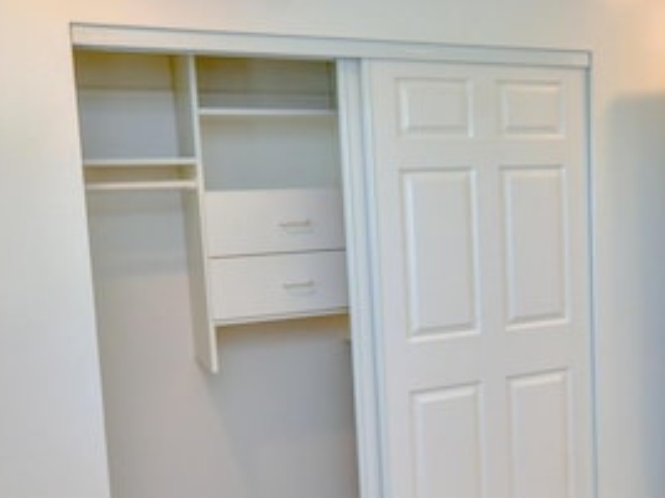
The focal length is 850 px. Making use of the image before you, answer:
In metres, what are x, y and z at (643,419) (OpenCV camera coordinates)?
(1.27, 0.70, 3.30)

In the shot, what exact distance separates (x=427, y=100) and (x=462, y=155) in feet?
0.74

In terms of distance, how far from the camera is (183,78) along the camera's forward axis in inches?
122

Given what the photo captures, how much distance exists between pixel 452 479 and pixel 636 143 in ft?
4.84

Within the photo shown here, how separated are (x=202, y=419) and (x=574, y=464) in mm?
1472

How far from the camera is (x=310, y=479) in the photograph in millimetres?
3592

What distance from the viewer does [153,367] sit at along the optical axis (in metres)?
3.32

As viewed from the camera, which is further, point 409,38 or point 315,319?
point 315,319

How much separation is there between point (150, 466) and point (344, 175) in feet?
4.54

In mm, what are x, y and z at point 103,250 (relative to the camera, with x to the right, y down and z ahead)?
(-818, 10, 3234)

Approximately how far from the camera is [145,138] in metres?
3.24

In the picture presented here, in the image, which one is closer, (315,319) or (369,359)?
(369,359)

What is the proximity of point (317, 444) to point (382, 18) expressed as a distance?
5.83 feet

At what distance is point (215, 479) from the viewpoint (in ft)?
11.3

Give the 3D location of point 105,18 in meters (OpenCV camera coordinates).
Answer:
(-0.62, -0.65, 2.54)

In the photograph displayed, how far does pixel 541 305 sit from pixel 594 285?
242 mm

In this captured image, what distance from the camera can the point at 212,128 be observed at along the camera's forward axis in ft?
11.0

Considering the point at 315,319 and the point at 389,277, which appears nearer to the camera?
the point at 389,277

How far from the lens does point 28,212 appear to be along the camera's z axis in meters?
2.47

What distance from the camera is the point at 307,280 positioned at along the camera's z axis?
3.21 metres

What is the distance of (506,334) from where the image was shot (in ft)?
10.1
